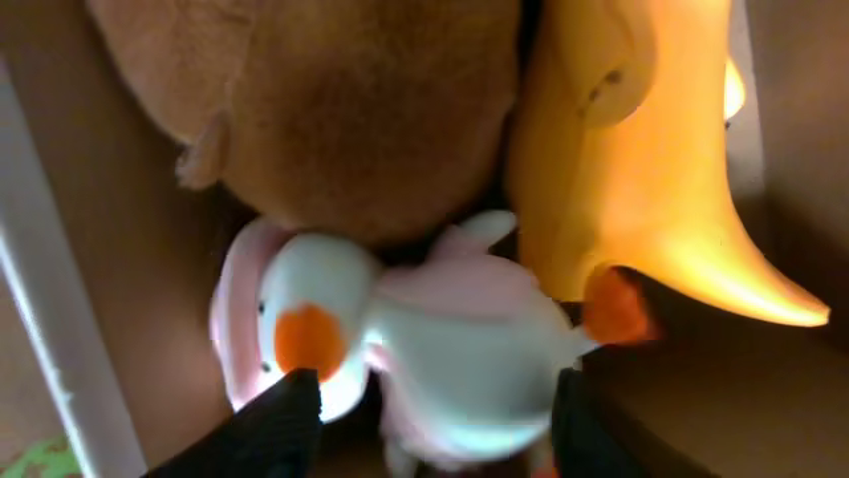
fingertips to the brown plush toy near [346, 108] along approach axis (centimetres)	1.7
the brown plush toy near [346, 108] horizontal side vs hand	left
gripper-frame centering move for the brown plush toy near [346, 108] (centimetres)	left: 1.5 / up: 5.8
